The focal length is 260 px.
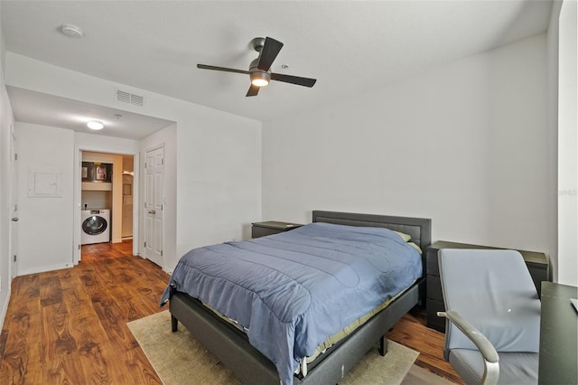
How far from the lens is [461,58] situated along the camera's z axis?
9.25 ft

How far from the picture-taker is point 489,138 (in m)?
2.68

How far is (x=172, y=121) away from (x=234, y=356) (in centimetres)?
341

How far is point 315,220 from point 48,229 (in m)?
4.37

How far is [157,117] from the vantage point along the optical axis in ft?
12.4

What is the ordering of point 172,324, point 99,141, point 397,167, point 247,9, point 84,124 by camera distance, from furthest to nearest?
point 99,141 → point 84,124 → point 397,167 → point 172,324 → point 247,9

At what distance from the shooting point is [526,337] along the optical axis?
140cm

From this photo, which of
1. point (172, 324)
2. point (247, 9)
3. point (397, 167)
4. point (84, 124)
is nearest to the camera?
point (247, 9)

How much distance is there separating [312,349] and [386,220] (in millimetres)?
2307

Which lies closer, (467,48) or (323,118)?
(467,48)

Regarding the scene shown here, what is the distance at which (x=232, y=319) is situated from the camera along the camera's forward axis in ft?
5.68

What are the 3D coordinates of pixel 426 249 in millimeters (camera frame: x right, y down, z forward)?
(1424, 593, 2709)

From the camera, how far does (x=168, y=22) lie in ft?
7.20

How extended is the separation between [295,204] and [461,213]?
2.51 metres

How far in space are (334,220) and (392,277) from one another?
1.72 metres

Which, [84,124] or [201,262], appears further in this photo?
[84,124]

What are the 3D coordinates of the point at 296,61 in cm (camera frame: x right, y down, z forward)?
(8, -140, 282)

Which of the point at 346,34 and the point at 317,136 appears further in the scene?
the point at 317,136

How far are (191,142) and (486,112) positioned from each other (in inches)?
153

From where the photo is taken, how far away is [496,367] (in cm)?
107

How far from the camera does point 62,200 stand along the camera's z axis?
4.42m

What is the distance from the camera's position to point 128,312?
285cm

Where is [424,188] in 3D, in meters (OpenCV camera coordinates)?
(1.62, -0.05, 3.12)
